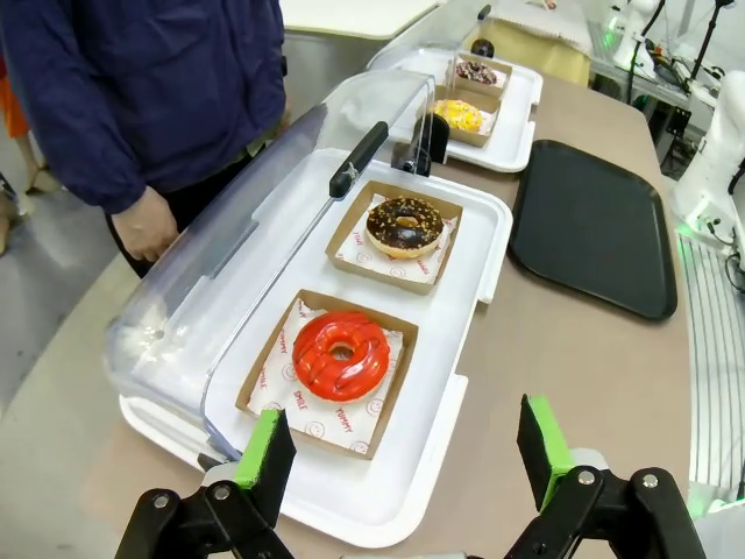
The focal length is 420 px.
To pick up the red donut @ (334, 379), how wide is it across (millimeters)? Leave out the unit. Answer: 88
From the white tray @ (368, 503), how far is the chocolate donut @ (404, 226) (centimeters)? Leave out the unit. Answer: 30.4
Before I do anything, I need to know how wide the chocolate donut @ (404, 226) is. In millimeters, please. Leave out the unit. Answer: 90
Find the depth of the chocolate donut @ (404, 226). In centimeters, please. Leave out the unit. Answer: 48.8
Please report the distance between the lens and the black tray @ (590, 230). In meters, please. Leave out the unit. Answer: 0.568
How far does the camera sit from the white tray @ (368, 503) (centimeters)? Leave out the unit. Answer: 33.1
